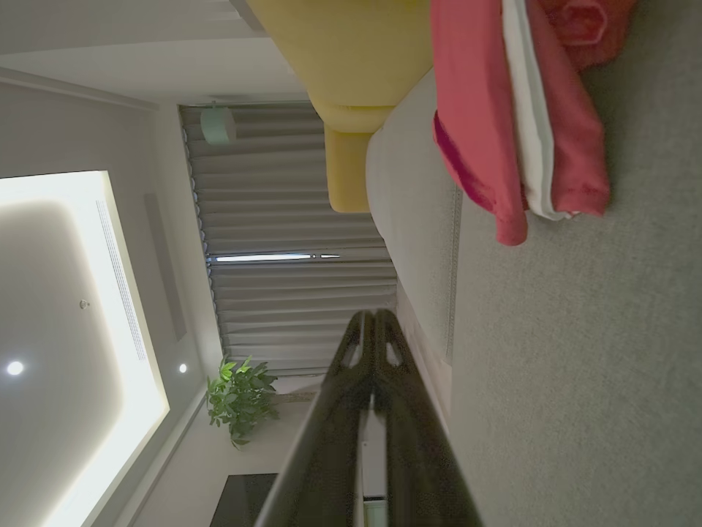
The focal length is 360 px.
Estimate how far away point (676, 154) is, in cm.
12.3
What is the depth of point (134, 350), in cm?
314.2
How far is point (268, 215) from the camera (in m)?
3.632
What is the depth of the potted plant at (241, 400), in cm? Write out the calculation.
Actual size ≈ 74.9 cm
Endpoints: (239, 364), (244, 444)
Size in pixels = √((244 − 239)² + (444 − 364)²) = 80 px
Depth = focal length × actual size ÷ size in pixels = 360 × 74.9 ÷ 80 = 337.1 cm
